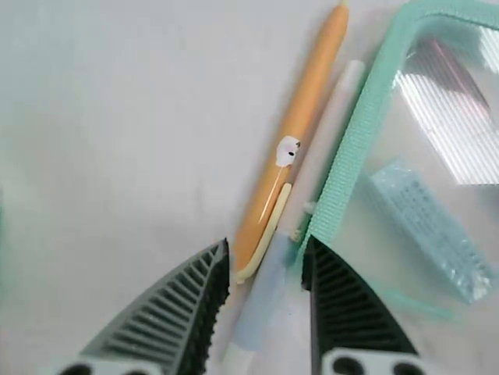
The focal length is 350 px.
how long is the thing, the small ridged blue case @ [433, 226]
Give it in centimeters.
6.6 cm.
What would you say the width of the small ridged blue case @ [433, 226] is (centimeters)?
1.9 cm.
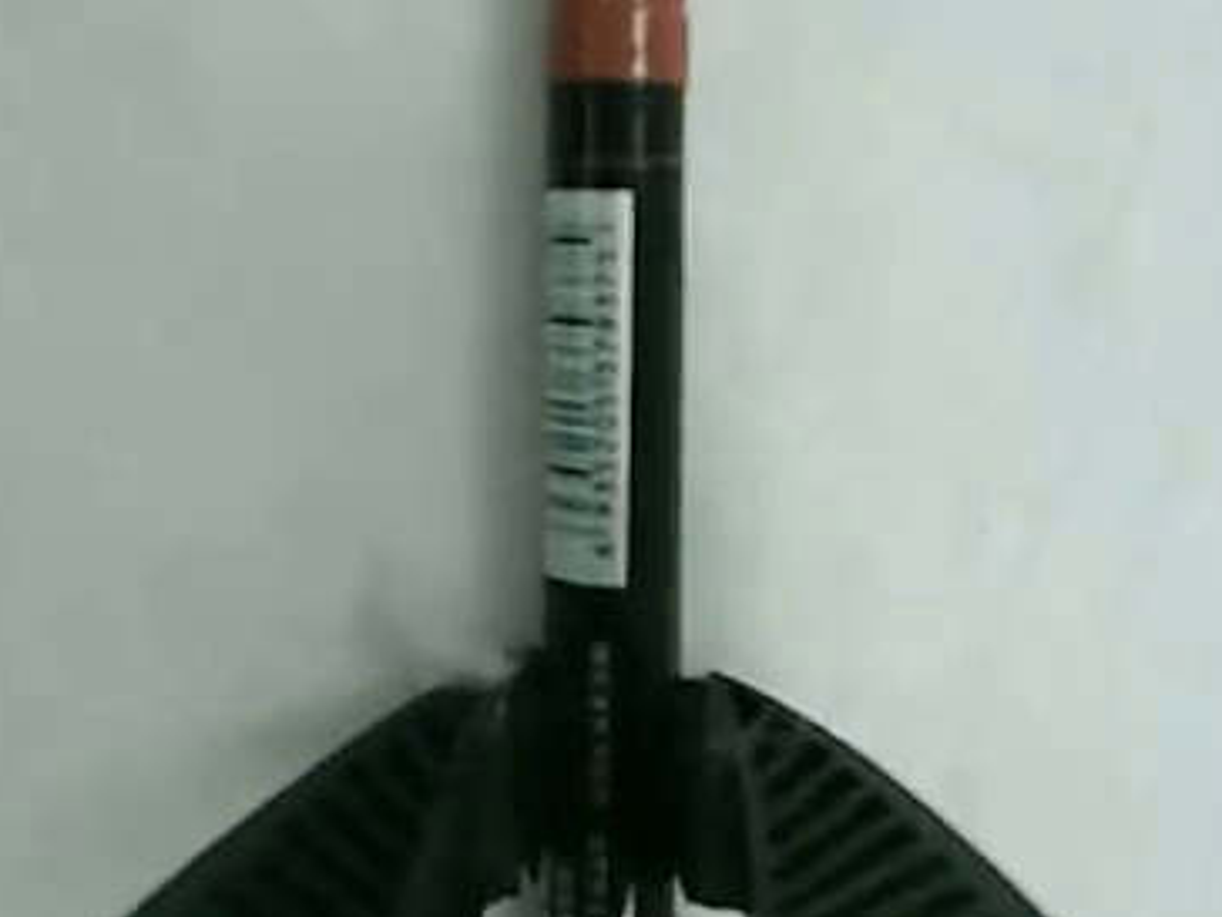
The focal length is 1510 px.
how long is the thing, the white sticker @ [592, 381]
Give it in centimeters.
3.3 cm.
